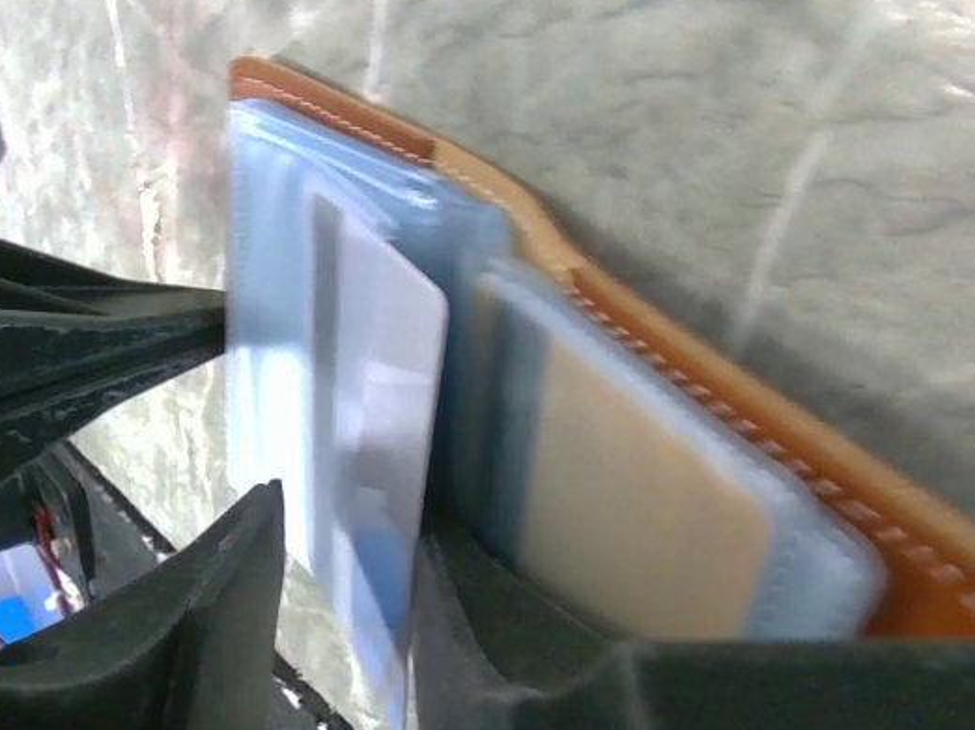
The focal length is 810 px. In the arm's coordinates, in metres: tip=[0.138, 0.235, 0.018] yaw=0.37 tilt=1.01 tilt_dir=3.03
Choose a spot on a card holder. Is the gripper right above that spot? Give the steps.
Card holder: pixel (968, 590)
Spot straight below the gripper: (344, 502)
Error right in the picture ≈ 0.089 m
Error up in the picture ≈ 0.036 m, ignoring height (the point only appears below the landing spot because of the viewpoint)
Picture right, in the arm's axes = (cos(yaw), sin(yaw)) = (cos(0.37), sin(0.37)) = (0.932, 0.362)
Picture up, in the arm's axes = (-sin(yaw), cos(yaw)) = (-0.362, 0.932)
Move = error right * picture right + error up * picture up = 0.089 * (0.932, 0.362) + 0.036 * (-0.362, 0.932) = (0.070, 0.066) m
New position = tip + move = (0.138, 0.235) + (0.070, 0.066) = (0.208, 0.301) m
Length of the move = sqrt(0.070^2 + 0.066^2) = 0.096 m
Lined up (within 0.02 m)? 0.096 >= 0.02, so no
